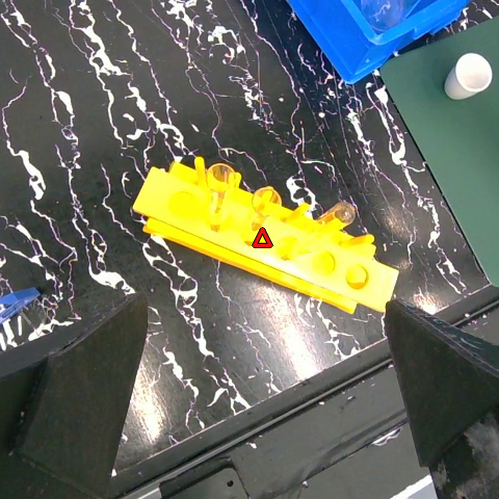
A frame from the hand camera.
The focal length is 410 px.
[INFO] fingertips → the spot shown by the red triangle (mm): 188
